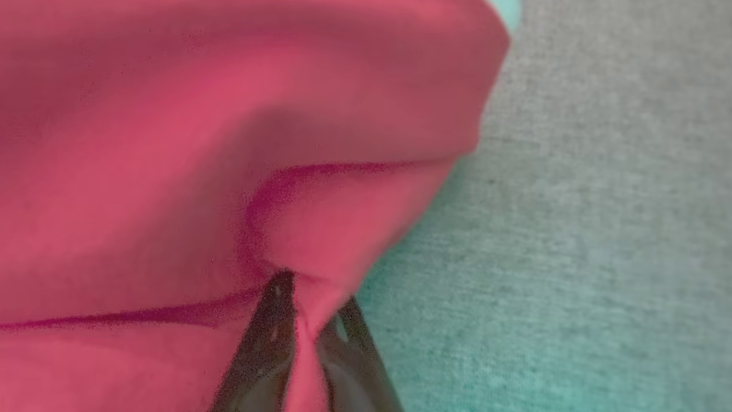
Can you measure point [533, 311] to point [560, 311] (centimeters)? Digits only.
0.5
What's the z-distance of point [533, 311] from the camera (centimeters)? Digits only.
9.7
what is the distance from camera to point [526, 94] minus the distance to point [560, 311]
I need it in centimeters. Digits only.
2.2
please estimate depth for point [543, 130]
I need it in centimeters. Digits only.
11.4
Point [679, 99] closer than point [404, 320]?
no
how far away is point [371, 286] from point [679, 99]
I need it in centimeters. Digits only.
8.5
